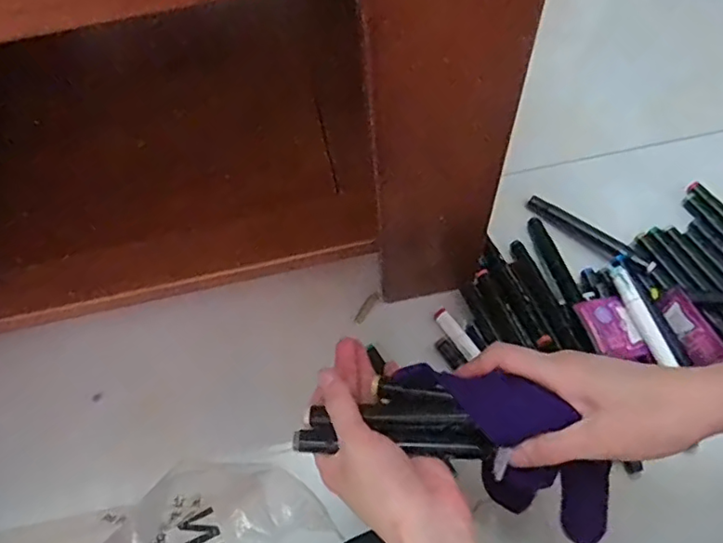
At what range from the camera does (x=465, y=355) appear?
1.939ft

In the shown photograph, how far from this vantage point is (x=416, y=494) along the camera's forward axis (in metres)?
0.348

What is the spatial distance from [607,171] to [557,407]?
418 millimetres

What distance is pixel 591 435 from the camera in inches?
13.78

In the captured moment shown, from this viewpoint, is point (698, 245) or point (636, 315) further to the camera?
point (698, 245)

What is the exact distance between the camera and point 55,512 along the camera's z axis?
0.685m

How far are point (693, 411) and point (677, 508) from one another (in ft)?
0.798

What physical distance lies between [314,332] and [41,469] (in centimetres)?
37.2

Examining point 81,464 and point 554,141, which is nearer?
point 81,464

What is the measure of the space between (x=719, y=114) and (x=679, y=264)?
508 mm

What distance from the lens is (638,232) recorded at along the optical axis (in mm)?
660

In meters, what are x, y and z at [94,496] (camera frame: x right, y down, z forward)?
(-0.319, 0.268, 0.698)

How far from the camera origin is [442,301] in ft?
2.023

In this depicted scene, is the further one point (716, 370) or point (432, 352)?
point (432, 352)

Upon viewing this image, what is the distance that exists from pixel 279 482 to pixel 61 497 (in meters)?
0.318

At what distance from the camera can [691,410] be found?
338mm

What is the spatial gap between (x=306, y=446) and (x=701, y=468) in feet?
1.221

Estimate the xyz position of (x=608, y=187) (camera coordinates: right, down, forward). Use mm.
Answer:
(286, -97, 677)

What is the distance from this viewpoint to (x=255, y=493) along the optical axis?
555 millimetres

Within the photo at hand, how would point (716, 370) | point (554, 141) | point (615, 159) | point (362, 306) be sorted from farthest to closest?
point (554, 141)
point (615, 159)
point (362, 306)
point (716, 370)

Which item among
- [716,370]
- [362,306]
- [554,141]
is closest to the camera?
[716,370]

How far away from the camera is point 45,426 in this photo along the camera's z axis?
0.702 meters

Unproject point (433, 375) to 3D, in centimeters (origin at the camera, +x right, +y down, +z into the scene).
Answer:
(5.0, 7.2, 40.7)
